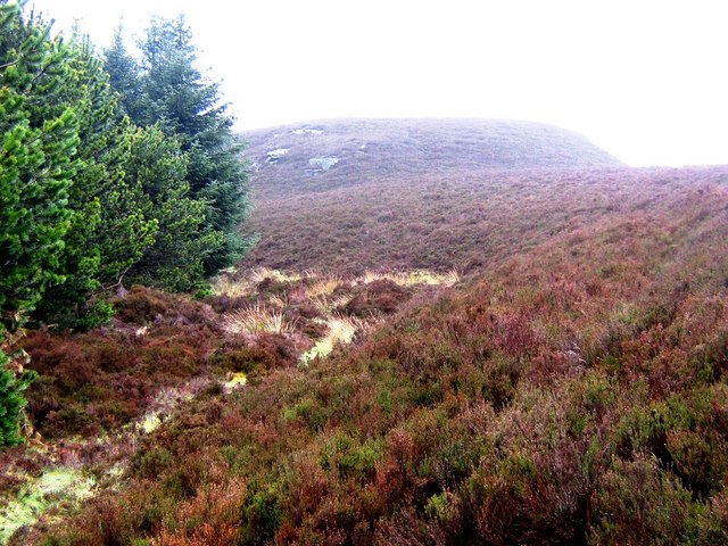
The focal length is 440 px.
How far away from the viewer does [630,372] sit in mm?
3824

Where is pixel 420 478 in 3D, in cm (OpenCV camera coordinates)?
(39, 141, 304)

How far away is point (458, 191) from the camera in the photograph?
29844 millimetres

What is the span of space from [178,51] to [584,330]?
15.7 meters

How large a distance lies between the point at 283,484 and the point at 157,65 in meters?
16.7

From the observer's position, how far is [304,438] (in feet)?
13.4

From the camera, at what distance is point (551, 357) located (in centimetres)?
464

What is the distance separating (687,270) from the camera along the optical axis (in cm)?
691

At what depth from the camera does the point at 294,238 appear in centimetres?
2381

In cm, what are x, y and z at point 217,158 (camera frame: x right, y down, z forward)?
(-502, -393, 1525)

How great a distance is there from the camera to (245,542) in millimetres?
2857

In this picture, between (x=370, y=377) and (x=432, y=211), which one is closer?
(x=370, y=377)

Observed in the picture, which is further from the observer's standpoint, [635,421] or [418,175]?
[418,175]

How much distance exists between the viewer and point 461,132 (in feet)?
169

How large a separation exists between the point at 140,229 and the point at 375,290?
6.76 m

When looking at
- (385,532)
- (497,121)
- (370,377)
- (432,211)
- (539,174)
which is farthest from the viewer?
(497,121)

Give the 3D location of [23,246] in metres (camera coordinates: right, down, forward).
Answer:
(-3.78, -0.30, 4.93)

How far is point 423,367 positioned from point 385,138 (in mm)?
46052

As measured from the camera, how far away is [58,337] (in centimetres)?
675

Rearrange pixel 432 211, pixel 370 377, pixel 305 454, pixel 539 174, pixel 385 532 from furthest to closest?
pixel 539 174, pixel 432 211, pixel 370 377, pixel 305 454, pixel 385 532

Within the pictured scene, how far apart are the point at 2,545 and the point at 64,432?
79.7 inches

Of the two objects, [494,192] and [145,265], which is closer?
[145,265]

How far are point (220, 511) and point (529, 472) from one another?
6.68 feet
